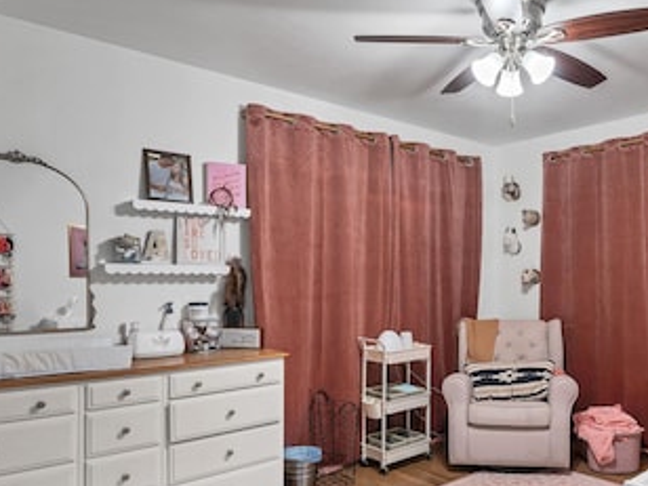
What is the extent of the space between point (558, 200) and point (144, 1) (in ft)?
9.36

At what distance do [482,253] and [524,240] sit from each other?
1.15 ft

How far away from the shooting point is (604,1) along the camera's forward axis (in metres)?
2.14

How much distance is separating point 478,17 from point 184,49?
1.49 metres

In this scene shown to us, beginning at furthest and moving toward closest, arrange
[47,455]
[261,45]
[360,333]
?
[360,333]
[261,45]
[47,455]

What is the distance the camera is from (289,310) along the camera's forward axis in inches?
137

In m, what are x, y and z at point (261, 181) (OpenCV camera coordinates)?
(-0.31, -0.34, 3.42)

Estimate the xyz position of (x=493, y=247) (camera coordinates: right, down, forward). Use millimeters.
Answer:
(1397, 33, 4489)

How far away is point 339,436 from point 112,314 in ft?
4.85

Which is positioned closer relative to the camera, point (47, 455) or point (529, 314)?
point (47, 455)

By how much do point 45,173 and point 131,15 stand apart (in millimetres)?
812

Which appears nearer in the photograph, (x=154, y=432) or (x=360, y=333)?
(x=154, y=432)

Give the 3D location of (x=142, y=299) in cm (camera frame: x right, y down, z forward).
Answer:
(-87, 30, 317)

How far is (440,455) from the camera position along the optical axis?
3.68m

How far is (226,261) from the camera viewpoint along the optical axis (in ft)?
11.1

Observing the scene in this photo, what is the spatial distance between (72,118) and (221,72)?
79 centimetres

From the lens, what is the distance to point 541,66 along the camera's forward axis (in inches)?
82.1

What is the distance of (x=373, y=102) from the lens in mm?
3647

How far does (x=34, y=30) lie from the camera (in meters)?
2.96

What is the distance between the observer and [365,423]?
3669mm

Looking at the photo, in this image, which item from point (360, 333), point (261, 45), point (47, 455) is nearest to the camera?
point (47, 455)

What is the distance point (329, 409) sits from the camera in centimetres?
358

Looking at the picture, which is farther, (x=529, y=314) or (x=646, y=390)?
(x=529, y=314)
